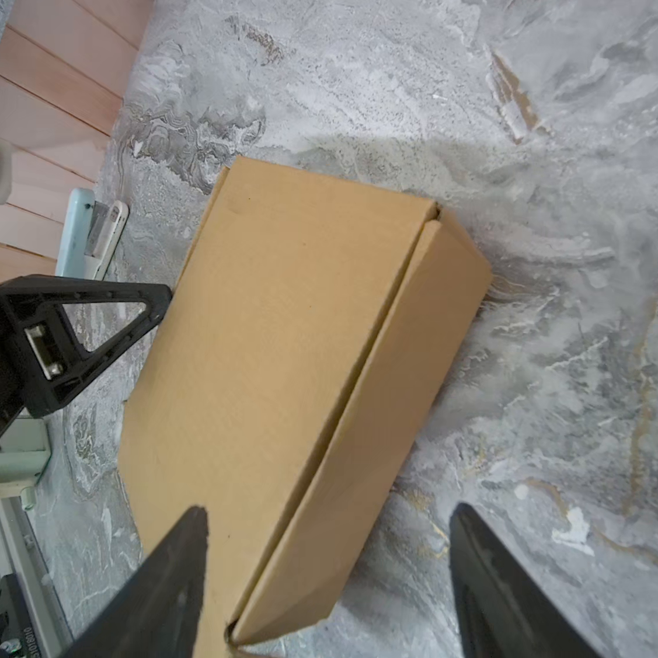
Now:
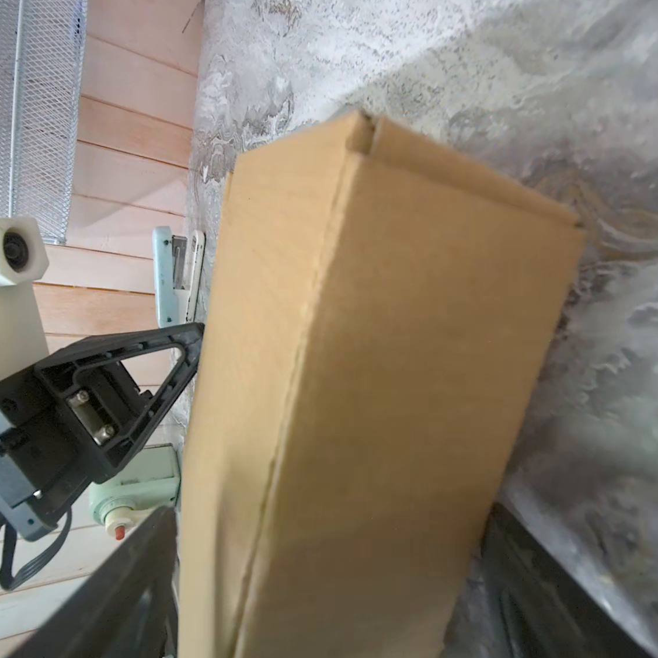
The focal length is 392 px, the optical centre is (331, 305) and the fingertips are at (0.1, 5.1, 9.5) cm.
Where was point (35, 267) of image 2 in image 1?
[0, 191]
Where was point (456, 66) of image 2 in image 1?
[411, 158]
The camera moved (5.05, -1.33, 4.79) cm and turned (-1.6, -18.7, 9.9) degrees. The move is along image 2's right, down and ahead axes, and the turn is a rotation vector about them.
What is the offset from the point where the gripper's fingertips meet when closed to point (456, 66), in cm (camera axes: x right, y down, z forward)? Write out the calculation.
Same point in image 1: (411, 158)
Lens distortion: small
Without the rotation = (411, 158) rotated by (1.6, 18.7, -9.9) degrees = (527, 101)
Disparity in x = 527 − 456 = 71 px
Pixels from centre = 527 − 331 = 196 px
Depth = (focal length × move right − pixels from centre × move ahead) ÷ disparity = (392 × 5.05 − 196 × 4.79) ÷ 71 = (1979.6 − 938.84) ÷ 71 = 1040.76 ÷ 71 = 14.7 cm
Right of the camera ≈ 4.7 cm
Down from the camera ≈ -8.4 cm
From the fingertips = (right, down, depth) − fingertips = (4.7, -8.4, 14.7) − (0.1, 5.1, 9.5) = (4.6, -13.5, 5.2) cm
Would closing now pinch that exact spot? no
